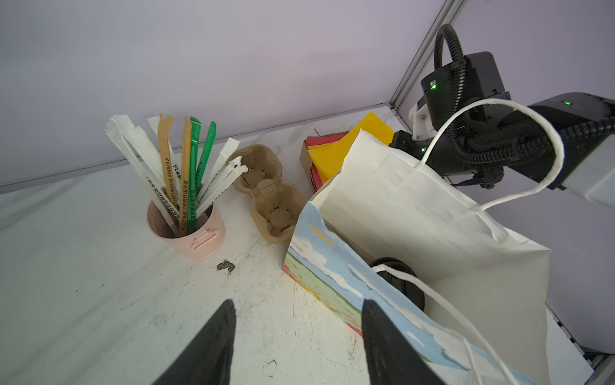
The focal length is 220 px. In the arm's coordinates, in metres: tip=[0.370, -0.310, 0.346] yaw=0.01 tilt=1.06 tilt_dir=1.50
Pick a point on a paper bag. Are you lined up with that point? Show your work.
Paper bag: at (332, 286)
Spot straight below the gripper: (272, 336)
Gap right in the image: about 0.069 m
Gap up in the image: about 0.048 m
Image right, in the arm's axes = (cos(yaw), sin(yaw)) = (cos(0.01), sin(0.01)) = (1.000, 0.010)
Image up, in the arm's axes = (-sin(yaw), cos(yaw)) = (-0.010, 1.000)
Move = gap right * image right + gap up * image up = 0.069 * (1.000, 0.010) + 0.048 * (-0.010, 1.000) = (0.069, 0.049) m
Target = tip + move = (0.370, -0.310) + (0.069, 0.049) = (0.439, -0.261) m
Length of the move = sqrt(0.069^2 + 0.049^2) = 0.085 m
Lined up (within 0.02 m)? 0.085 >= 0.02, so no
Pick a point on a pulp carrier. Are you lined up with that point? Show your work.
Pulp carrier: at (266, 200)
Spot straight below the gripper: (272, 336)
Gap right in the image: about -0.029 m
Gap up in the image: about 0.211 m
Image right, in the arm's axes = (cos(yaw), sin(yaw)) = (cos(0.01), sin(0.01)) = (1.000, 0.010)
Image up, in the arm's axes = (-sin(yaw), cos(yaw)) = (-0.010, 1.000)
Move = gap right * image right + gap up * image up = -0.029 * (1.000, 0.010) + 0.211 * (-0.010, 1.000) = (-0.031, 0.211) m
Target = tip + move = (0.370, -0.310) + (-0.031, 0.211) = (0.339, -0.099) m
Length of the move = sqrt((-0.031)^2 + 0.211^2) = 0.213 m
Lined up (within 0.02 m)? 0.213 >= 0.02, so no
